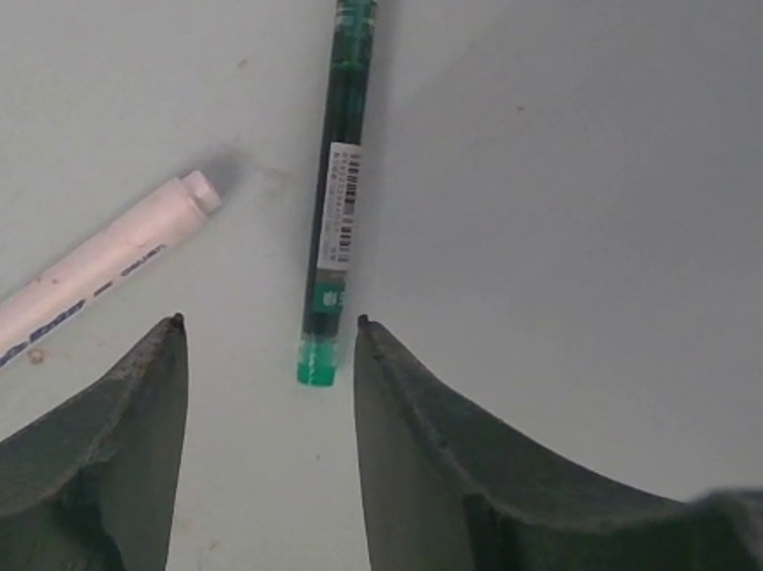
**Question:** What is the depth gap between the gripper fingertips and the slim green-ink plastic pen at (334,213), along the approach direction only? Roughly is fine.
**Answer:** 4cm

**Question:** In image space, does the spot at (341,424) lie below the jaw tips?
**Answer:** yes

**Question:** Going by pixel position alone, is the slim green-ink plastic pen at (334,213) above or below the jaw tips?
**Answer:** above

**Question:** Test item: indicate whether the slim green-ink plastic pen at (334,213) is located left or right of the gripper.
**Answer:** right

